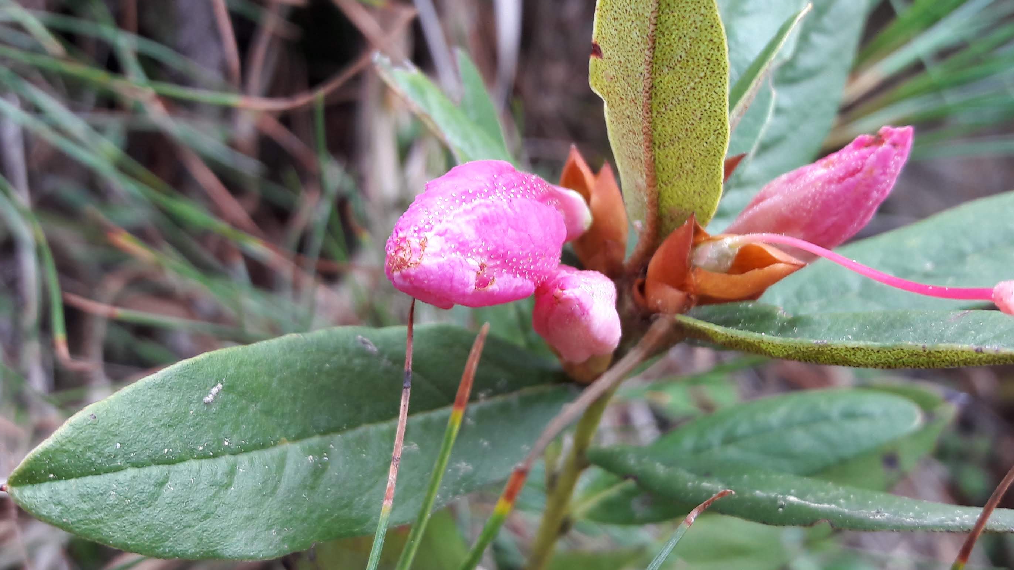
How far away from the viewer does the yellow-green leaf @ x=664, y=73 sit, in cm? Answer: 15.9
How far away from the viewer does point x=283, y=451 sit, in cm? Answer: 16.7
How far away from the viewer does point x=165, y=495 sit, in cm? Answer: 15.5
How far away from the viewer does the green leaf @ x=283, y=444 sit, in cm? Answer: 16.8
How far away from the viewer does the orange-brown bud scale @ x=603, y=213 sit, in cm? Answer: 19.3
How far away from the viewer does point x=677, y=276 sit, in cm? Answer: 18.1
